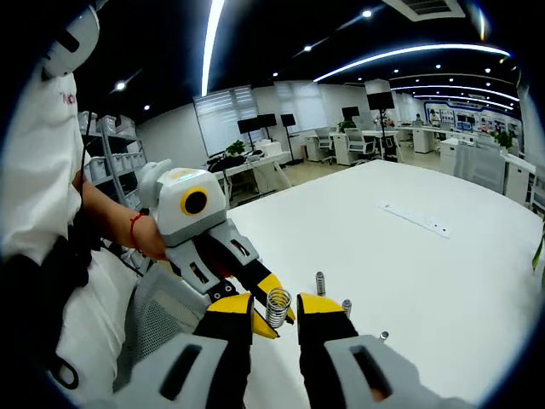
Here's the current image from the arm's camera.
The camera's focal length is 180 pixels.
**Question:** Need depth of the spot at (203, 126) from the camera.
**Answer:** About 404.1 centimetres

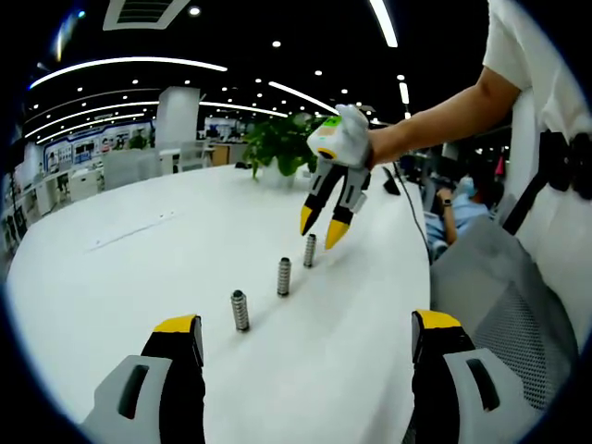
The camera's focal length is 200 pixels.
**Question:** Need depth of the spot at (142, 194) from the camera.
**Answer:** About 56.3 centimetres

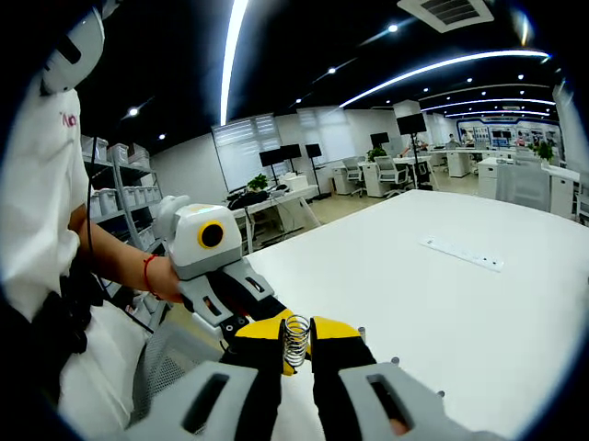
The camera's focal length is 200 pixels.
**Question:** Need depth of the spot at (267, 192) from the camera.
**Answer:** About 248.2 centimetres

